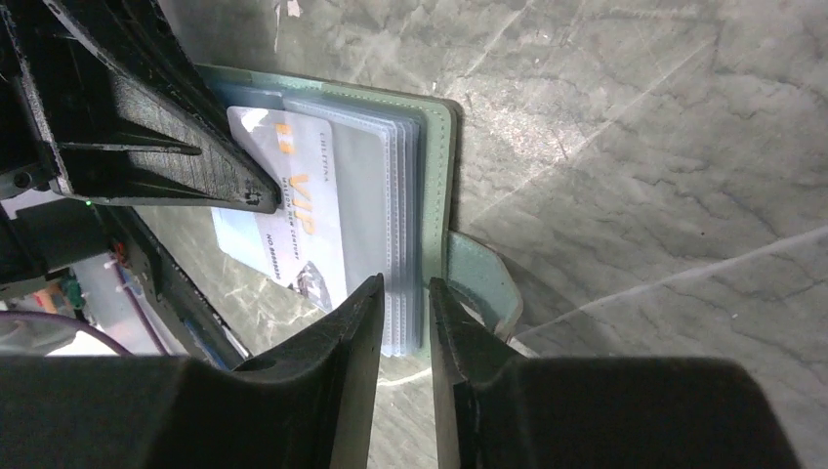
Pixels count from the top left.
tcp to the white VIP card at (285, 139) along the approach axis, how far
Options: 9 cm | 5 cm
5 cm
is the white VIP card at (285, 139) on the gripper's right side
Options: Yes | No
No
